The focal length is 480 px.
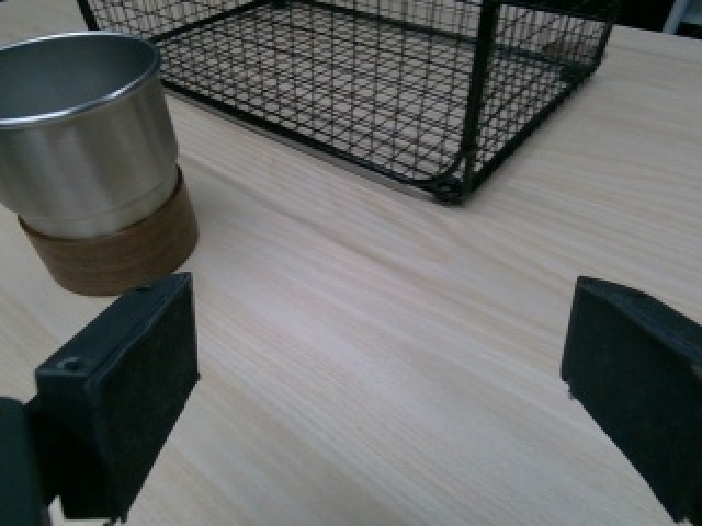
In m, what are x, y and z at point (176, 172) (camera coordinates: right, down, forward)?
(-0.075, -0.039, 0.201)

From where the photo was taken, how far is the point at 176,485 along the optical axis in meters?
0.144

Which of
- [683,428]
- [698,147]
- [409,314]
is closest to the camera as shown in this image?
[683,428]

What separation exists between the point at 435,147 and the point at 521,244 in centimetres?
8.6

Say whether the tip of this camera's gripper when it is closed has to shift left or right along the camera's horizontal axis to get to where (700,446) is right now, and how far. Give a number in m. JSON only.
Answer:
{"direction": "right", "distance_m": 0.043}

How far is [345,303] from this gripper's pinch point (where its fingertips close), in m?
0.086

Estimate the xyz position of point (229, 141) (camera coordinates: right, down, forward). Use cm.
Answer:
(-7.5, -7.5, 29.1)

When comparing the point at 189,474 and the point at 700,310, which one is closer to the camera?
the point at 189,474

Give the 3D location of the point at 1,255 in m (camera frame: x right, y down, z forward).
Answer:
(-0.166, -0.004, 0.218)

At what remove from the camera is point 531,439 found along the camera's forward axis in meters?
0.155

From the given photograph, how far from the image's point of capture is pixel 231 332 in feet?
0.612

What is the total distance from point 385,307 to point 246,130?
0.552 feet

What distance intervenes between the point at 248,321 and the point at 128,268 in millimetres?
55

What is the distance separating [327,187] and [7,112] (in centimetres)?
14.7

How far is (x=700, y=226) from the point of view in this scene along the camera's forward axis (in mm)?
231

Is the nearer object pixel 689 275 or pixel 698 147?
pixel 689 275

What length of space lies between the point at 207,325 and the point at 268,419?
50 millimetres

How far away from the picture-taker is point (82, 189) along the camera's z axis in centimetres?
16.3

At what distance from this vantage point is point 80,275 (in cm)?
19.0

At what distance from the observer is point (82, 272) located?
0.189 meters

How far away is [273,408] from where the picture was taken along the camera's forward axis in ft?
0.535

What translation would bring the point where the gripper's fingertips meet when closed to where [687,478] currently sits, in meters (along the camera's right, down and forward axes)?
(0.043, 0.024, -0.044)

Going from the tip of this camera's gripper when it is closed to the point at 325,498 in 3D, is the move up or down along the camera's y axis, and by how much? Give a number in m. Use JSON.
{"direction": "down", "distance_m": 0.064}

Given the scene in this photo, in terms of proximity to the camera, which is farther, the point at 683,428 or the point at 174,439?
the point at 174,439

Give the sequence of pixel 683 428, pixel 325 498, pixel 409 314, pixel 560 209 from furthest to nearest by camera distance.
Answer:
1. pixel 560 209
2. pixel 409 314
3. pixel 325 498
4. pixel 683 428

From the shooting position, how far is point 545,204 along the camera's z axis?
244mm

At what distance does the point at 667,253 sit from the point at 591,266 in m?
0.038
